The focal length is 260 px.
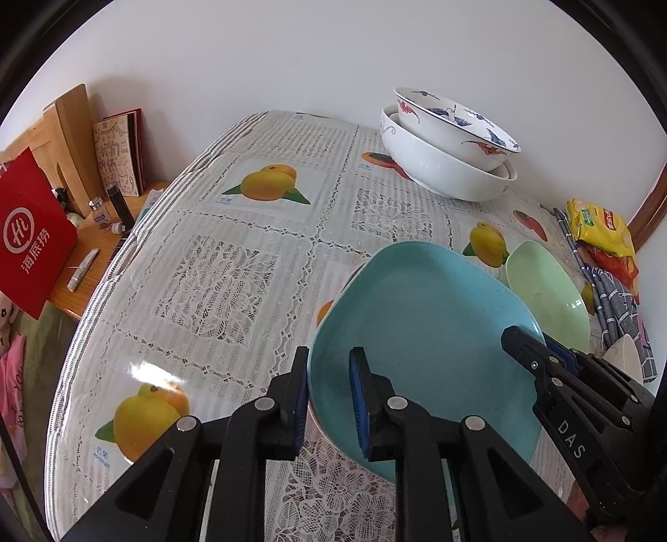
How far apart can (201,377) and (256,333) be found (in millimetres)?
47

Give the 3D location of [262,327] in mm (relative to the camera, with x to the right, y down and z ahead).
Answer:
(-44, 25, 165)

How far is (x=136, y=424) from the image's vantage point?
11.2 centimetres

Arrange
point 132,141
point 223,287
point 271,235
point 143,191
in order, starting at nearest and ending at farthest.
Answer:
1. point 223,287
2. point 271,235
3. point 132,141
4. point 143,191

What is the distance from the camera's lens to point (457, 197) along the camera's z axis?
263 millimetres

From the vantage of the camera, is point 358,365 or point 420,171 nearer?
point 358,365

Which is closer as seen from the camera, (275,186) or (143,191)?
(275,186)

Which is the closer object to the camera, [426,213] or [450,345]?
[450,345]

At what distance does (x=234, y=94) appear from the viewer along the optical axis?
0.341 meters

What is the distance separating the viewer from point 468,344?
0.500 feet

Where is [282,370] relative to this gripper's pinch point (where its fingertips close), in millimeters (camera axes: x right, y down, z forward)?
(-29, 15, 22)

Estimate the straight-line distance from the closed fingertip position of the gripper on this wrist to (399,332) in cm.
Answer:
4.5

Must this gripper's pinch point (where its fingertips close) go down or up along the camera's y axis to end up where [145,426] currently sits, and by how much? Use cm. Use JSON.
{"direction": "down", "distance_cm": 5.1}

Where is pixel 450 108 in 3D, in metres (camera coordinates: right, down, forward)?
(0.187, -0.283, 0.292)

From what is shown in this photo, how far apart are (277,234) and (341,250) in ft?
0.179

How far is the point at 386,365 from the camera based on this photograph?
136mm

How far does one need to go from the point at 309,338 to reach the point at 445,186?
0.724 ft

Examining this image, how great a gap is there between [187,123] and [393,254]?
0.514m

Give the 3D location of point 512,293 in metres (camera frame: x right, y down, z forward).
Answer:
(0.125, 0.002, 0.143)

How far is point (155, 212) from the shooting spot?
207mm

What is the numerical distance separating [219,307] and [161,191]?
447mm

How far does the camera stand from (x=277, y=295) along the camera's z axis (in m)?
0.179

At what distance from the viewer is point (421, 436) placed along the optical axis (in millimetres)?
61

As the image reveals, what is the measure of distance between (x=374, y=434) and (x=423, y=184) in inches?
11.52

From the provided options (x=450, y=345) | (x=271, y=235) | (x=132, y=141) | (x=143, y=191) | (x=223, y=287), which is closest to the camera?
(x=450, y=345)

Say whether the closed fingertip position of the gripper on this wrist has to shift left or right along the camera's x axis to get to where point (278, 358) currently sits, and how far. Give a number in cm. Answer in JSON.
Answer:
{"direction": "left", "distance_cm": 3.2}

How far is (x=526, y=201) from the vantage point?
0.356 meters
